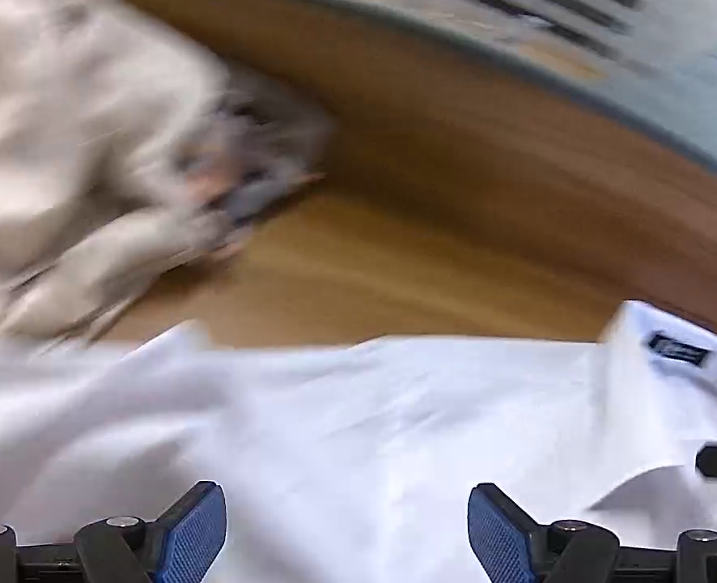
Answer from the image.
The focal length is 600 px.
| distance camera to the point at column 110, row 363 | 20.3 cm |
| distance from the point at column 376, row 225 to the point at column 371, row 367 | 14.9 cm |
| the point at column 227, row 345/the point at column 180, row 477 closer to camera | The point at column 180, row 477 |
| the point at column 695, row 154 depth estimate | 40.3 cm |
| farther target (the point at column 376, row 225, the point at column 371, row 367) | The point at column 376, row 225 |
